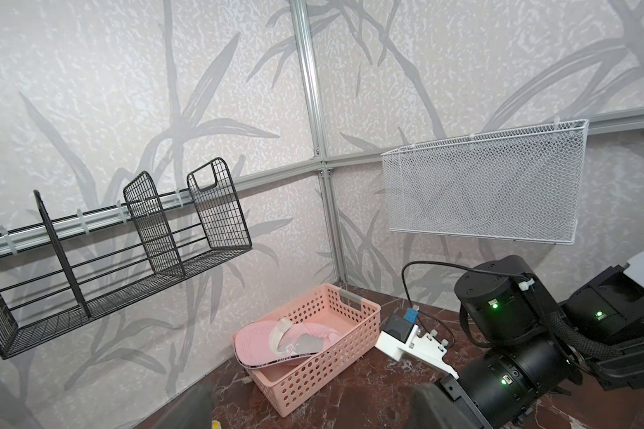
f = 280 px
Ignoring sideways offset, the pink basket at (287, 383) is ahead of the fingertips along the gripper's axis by 0.273 metres.
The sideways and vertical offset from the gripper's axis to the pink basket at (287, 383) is 0.044 metres to the left and 0.345 metres down.
